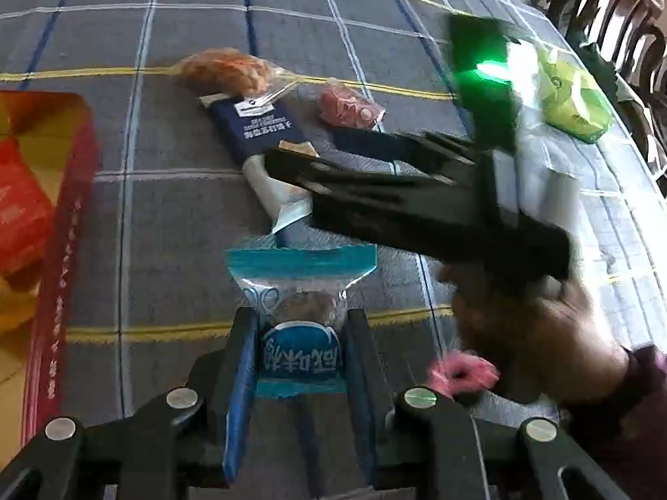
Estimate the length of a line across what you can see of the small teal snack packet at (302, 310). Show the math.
True span ≈ 4.7 cm
Edges: (301, 249), (305, 393)
Span in pixels = sqrt((305 - 301)^2 + (393 - 249)^2) = 144 px
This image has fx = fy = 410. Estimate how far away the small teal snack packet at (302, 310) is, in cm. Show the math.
Distance = focal length * true span / span in pixels = 410 * 4.7 / 144 = 13.4 cm
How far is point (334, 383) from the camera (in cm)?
11.5
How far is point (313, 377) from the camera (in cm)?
11.4
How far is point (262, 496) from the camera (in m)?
0.19
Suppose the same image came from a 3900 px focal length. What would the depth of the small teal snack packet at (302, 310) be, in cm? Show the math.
Distance = focal length * true span / span in pixels = 3900 * 4.7 / 144 = 127.3 cm
